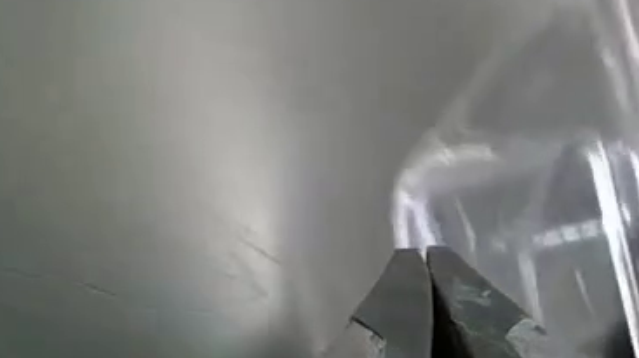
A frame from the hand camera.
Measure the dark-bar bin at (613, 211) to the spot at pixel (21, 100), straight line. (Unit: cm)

approximately 19.6 cm

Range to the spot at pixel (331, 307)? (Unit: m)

approximately 0.164 m

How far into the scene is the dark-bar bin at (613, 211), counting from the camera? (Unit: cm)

approximately 20.1 cm

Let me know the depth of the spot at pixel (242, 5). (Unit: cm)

approximately 18.8 cm

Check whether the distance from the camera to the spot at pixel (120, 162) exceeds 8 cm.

yes

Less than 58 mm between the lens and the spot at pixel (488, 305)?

no

